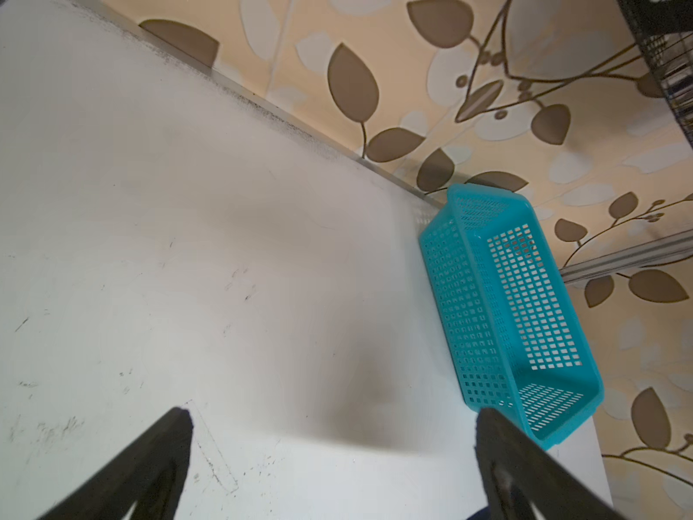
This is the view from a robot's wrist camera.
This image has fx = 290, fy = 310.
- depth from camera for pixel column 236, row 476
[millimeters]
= 270
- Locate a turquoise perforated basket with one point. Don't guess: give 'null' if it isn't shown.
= column 505, row 293
